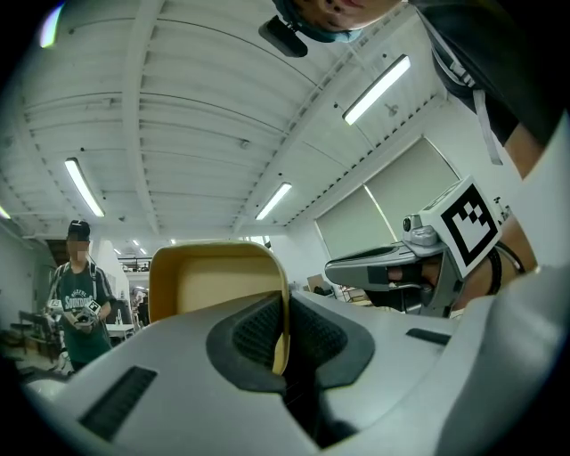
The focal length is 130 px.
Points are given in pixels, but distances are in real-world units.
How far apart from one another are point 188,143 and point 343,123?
7.543 ft

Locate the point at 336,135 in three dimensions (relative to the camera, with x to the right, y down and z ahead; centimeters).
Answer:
(90.2, -153.6, 197.7)

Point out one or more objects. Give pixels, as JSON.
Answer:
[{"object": "person", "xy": [78, 304]}, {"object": "container", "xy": [215, 280]}]

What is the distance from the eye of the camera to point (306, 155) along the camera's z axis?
223.0cm

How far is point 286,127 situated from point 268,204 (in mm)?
1384

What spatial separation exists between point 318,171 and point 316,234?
193.0cm

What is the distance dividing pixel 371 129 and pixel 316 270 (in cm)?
388.4

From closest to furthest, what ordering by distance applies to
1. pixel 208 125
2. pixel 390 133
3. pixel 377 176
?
1. pixel 208 125
2. pixel 390 133
3. pixel 377 176

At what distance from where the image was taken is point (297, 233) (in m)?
4.54

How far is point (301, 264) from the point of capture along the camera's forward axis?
446.2 cm

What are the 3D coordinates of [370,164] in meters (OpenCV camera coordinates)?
(1.988, -1.407, 2.638)

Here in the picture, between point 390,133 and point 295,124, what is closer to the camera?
point 295,124

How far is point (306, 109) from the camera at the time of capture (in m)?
1.47

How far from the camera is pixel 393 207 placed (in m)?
2.55

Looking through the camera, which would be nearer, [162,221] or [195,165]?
[195,165]

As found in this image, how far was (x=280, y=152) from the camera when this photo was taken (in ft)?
6.39

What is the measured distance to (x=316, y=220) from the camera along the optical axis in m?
4.12

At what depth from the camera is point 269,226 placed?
15.058 feet
